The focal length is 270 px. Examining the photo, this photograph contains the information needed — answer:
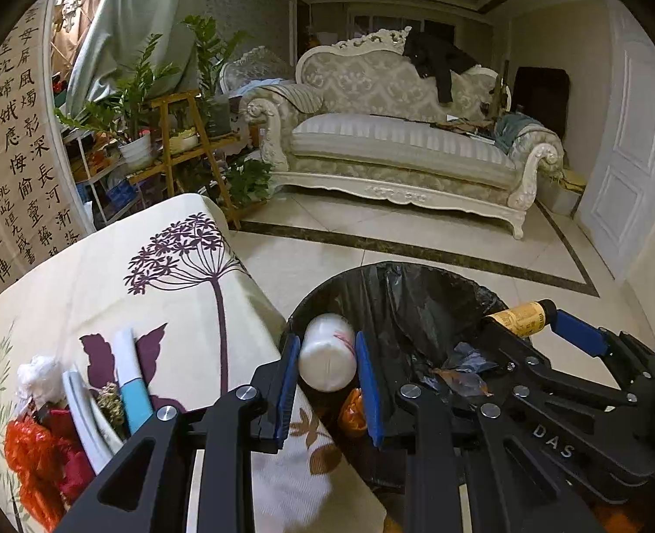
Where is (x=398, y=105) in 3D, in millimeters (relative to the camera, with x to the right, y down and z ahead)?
(492, -1131, 1577)

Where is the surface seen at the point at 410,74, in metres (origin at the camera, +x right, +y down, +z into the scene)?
(0.580, -1.351, 1.449)

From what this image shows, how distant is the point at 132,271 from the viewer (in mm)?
211

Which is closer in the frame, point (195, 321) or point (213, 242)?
point (195, 321)

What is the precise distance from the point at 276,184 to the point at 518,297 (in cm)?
145.8

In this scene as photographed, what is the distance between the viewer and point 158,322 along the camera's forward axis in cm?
16.8

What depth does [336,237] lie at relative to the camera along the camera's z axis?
1.316m

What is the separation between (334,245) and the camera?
4.166 feet

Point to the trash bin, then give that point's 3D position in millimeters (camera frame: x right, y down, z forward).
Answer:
[345,274], at (22, 10, 324)

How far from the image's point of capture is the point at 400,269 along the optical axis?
13.23 inches

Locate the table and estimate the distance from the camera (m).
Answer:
(107, 279), 0.203 m

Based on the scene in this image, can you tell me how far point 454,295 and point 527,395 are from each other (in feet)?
0.874

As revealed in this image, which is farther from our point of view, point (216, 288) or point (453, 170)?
point (453, 170)

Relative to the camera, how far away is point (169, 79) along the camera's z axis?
0.959m

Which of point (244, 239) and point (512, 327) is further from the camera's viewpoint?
point (244, 239)

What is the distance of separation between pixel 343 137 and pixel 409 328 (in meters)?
1.202

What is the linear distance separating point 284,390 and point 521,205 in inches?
64.92

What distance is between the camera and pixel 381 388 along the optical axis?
0.259 ft

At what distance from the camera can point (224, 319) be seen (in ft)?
0.563

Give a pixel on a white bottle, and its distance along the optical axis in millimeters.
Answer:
(329, 358), 106 millimeters
